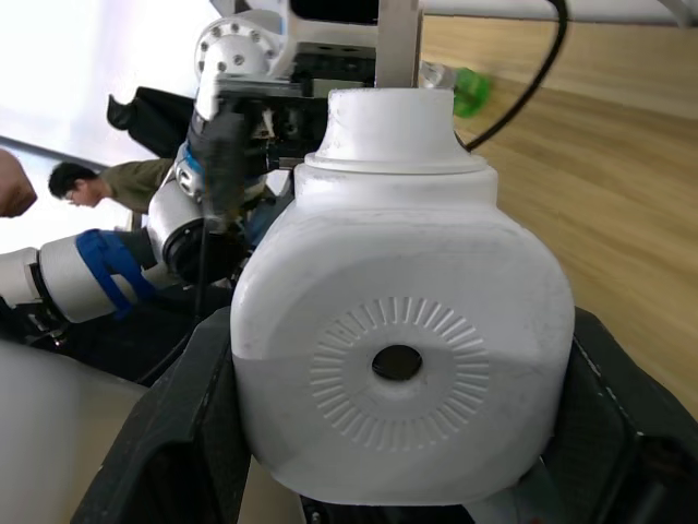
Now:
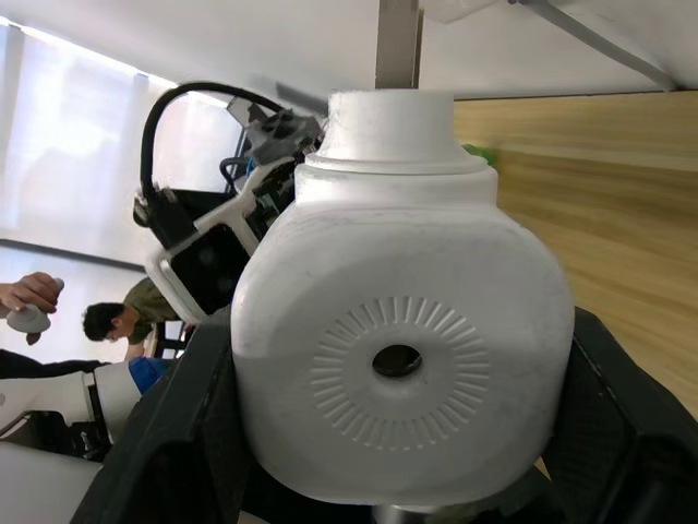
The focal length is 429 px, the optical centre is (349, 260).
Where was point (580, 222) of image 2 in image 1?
[566, 161]
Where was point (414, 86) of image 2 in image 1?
on the gripper
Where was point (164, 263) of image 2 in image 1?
moved
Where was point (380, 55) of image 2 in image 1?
moved
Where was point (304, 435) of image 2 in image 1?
moved
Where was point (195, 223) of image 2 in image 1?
moved
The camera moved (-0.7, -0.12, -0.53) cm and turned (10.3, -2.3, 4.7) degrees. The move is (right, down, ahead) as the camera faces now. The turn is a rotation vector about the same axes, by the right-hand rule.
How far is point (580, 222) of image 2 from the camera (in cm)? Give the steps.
In image 1: (566, 161)
Lens distortion: small
Corrected for the turn = (566, 161) rotated by (-10.3, 2.3, -4.7) degrees = (576, 221)
Shift in x = 576 - 580 = -4 px, too small to triangulate
Depth ≈ 37.4 cm
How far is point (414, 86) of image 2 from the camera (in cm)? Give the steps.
In image 1: it moves with the camera, so can't triangulate
Depth ≈ 8.0 cm
